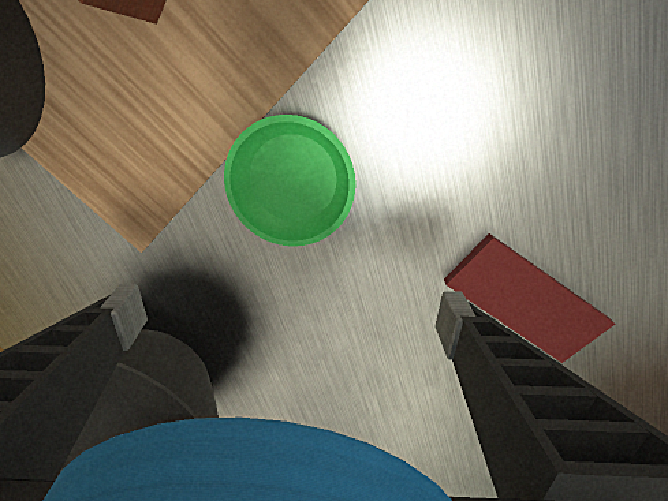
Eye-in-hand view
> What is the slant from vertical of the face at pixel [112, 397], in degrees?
~33°
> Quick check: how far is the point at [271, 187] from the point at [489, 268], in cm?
~12.1 cm
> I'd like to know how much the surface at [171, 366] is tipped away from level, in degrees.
~65°
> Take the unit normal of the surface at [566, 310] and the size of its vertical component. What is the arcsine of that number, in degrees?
~90°
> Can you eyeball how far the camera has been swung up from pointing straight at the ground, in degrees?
~25°
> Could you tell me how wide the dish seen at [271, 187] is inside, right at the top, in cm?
~5.9 cm
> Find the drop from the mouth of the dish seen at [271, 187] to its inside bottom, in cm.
~1.1 cm
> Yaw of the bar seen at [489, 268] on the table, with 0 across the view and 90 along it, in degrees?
~34°
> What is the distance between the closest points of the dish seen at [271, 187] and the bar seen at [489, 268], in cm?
~6.8 cm
